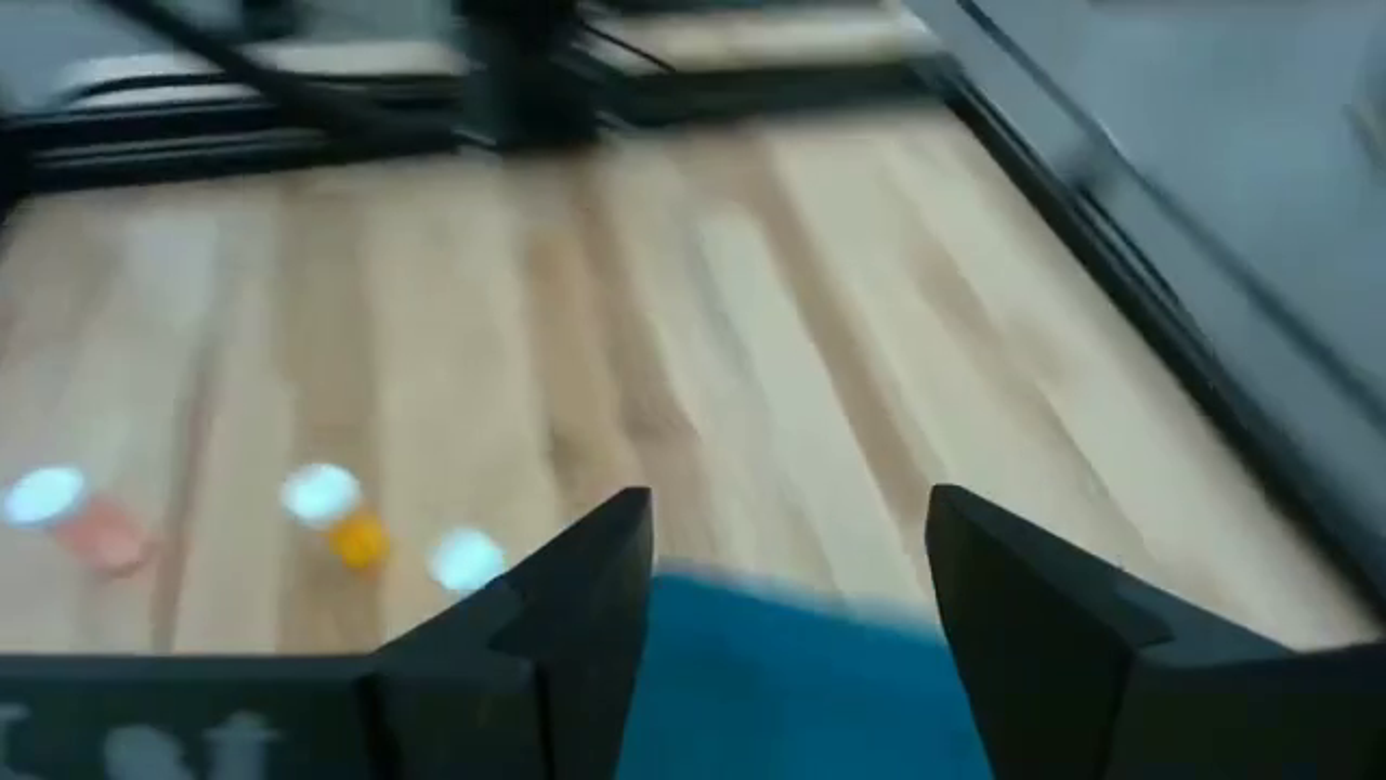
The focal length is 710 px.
- depth to the white cap at (319, 497): 30.2 cm.
- the white cap at (319, 497) width across: 2.9 cm.
